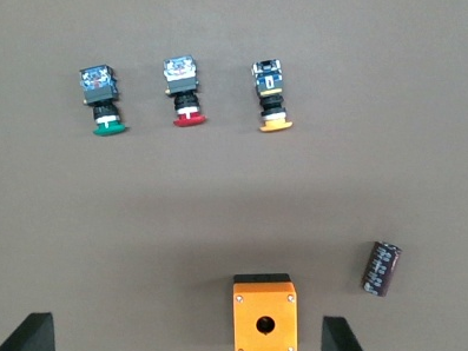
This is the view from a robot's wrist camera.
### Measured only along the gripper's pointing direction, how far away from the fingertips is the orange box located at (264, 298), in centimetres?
34.2

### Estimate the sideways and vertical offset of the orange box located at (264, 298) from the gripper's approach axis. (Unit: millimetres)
62 right, 137 down

